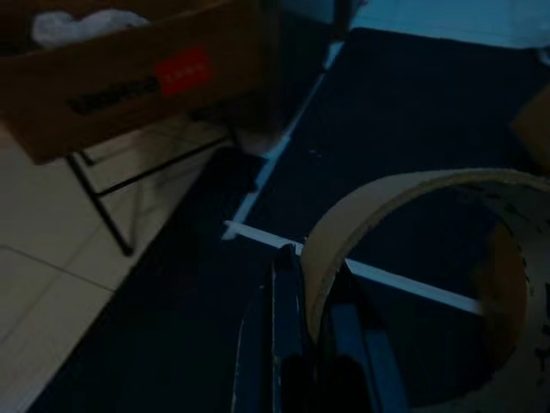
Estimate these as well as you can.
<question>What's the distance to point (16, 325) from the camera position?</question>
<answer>83.8 cm</answer>
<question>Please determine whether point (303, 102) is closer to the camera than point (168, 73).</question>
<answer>Nope</answer>
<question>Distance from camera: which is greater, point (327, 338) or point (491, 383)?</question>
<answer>Point (491, 383)</answer>
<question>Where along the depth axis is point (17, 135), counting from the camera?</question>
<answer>53.9 cm</answer>
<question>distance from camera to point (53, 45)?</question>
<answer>63.2 cm</answer>
